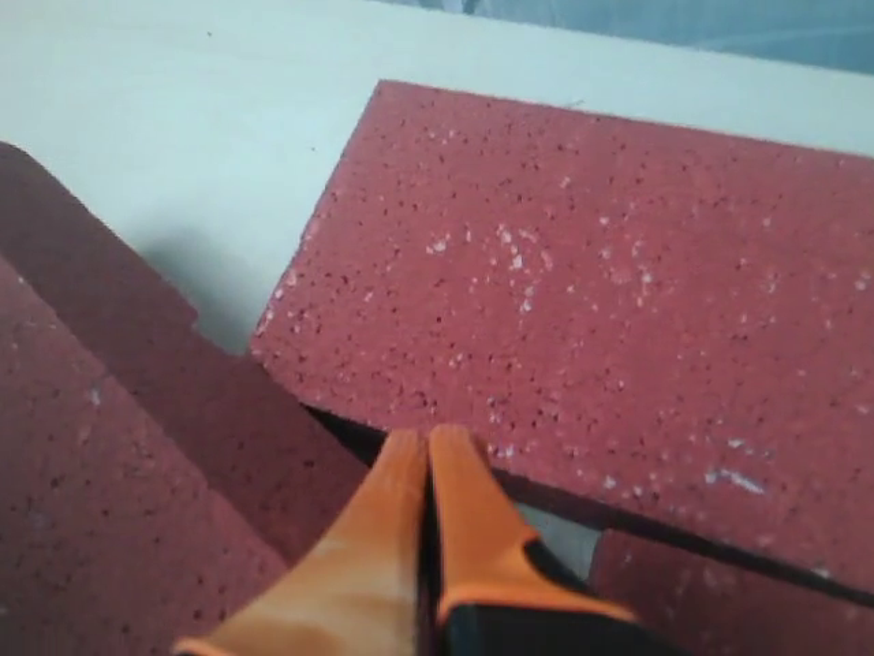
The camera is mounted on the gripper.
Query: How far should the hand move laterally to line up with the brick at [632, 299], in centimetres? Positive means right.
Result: +5.5
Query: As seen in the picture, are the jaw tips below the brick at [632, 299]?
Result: yes
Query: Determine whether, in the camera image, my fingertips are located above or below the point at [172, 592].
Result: above
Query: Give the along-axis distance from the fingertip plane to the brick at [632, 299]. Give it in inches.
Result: 2.7
